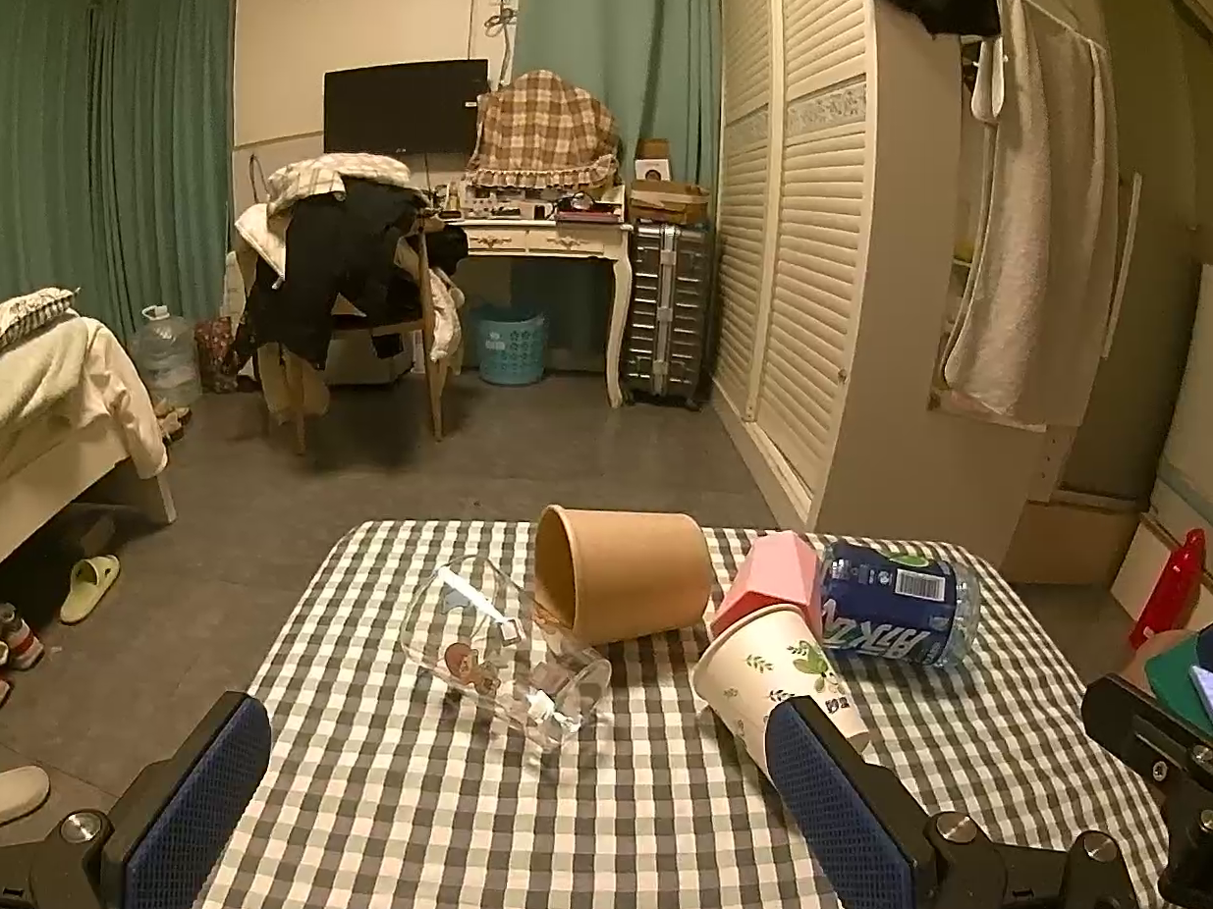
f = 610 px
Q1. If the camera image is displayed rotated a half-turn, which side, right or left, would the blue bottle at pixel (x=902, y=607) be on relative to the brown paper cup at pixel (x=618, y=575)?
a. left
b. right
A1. a

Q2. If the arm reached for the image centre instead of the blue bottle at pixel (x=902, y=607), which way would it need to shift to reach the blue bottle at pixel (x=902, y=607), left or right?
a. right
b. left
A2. a

